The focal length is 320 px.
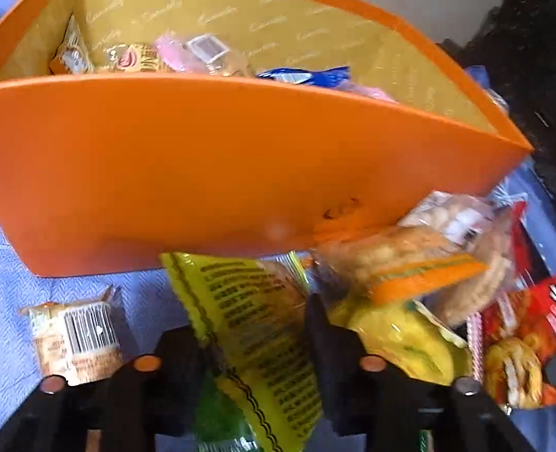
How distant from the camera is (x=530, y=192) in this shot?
16.04 inches

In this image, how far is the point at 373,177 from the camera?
0.144 m

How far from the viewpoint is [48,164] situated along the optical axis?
78 millimetres

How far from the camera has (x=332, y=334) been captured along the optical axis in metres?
0.096

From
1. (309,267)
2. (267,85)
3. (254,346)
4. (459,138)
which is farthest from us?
(309,267)

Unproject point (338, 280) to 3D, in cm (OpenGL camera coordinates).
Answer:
(3.1, -2.8, -16.1)

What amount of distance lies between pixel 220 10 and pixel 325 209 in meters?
0.216

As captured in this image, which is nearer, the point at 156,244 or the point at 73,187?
the point at 73,187

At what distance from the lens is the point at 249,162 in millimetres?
109

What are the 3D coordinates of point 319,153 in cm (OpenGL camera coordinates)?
(1.5, 2.7, -11.6)

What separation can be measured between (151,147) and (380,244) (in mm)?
110

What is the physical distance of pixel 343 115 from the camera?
10.2cm

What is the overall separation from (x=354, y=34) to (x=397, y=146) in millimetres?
248

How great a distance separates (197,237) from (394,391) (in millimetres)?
106

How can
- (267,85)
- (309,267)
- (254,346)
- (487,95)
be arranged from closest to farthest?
(267,85) < (254,346) < (309,267) < (487,95)

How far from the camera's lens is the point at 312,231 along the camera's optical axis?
0.176 m

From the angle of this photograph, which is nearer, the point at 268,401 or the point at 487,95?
the point at 268,401

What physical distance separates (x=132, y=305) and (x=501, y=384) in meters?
0.207

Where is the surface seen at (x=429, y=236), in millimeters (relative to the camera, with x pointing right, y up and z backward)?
(77, -5, -150)

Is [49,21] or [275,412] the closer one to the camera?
[275,412]

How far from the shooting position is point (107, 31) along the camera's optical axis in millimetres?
213

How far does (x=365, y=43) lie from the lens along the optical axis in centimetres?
31.2

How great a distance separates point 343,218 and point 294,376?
93mm
